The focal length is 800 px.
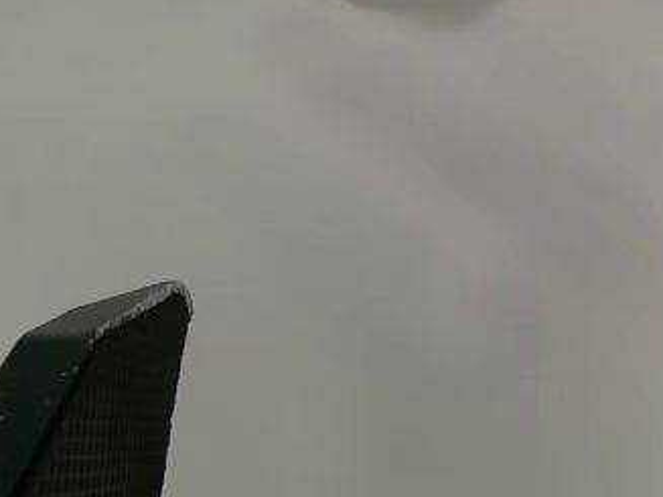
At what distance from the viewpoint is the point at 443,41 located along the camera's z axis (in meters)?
0.28

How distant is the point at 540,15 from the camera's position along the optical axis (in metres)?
0.29

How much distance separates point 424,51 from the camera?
280 millimetres

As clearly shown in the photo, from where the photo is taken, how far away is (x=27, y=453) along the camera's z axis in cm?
6.2

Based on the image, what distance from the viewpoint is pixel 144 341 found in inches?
3.40
